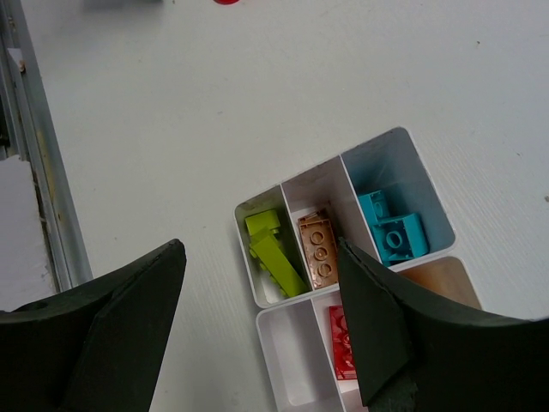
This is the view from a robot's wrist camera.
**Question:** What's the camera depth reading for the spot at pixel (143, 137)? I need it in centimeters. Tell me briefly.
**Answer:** 41.3 cm or so.

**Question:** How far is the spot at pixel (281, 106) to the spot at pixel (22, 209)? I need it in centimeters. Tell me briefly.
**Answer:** roughly 33.2 cm

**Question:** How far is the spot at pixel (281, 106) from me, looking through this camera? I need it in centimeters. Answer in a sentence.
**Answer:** Its depth is about 40.9 cm.

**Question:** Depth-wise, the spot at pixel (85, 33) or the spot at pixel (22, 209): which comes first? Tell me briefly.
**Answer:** Closer: the spot at pixel (22, 209)

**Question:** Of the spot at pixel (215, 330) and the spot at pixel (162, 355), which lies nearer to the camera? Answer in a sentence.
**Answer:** The closer one is the spot at pixel (162, 355).

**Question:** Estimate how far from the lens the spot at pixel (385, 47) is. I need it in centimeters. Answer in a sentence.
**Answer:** The spot at pixel (385, 47) sits about 42.2 cm away.

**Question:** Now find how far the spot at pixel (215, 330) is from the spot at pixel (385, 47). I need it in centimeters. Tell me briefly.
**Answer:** roughly 39.3 cm

